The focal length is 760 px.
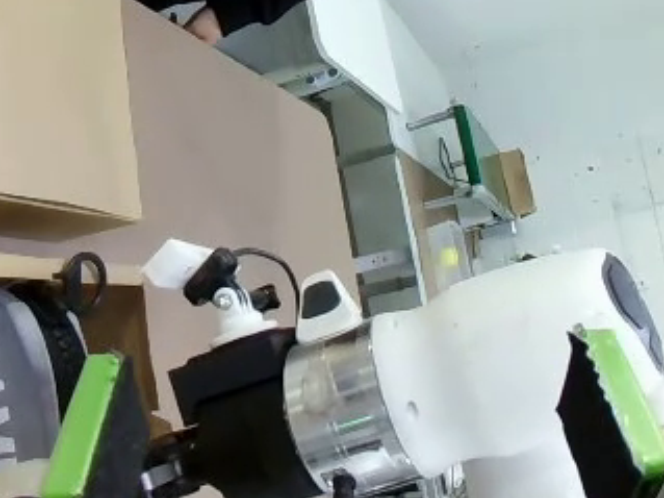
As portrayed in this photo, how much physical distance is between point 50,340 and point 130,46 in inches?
16.17

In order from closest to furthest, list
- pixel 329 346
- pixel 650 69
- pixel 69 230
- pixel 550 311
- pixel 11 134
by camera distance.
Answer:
1. pixel 550 311
2. pixel 329 346
3. pixel 11 134
4. pixel 69 230
5. pixel 650 69

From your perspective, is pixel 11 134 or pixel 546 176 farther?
pixel 546 176

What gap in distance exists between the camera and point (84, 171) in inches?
19.76

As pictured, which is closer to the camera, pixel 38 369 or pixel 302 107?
pixel 38 369

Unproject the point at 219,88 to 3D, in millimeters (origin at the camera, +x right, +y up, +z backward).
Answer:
(-141, 200, -927)

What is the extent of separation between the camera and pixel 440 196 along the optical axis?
2.298 meters

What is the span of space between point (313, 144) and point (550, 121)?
245.2 cm

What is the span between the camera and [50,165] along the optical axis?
1.527 feet

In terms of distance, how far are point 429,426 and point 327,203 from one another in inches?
34.17

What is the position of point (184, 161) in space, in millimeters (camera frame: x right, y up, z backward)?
(-162, 95, -814)

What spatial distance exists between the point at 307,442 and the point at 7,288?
0.216 metres

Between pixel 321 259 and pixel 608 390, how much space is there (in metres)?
1.015

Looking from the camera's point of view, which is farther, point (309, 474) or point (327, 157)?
point (327, 157)

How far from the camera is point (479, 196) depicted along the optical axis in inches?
95.68

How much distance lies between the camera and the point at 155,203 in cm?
74.7

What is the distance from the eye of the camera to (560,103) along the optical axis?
11.063 ft

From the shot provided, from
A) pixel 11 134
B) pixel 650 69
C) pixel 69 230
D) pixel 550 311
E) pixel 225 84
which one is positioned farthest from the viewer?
pixel 650 69

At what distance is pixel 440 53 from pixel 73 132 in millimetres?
3177

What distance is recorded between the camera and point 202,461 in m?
0.383

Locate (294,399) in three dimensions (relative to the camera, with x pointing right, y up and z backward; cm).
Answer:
(-1.8, -7.4, -36.7)

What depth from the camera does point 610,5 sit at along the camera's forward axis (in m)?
3.191

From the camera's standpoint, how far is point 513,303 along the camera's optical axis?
1.102 ft
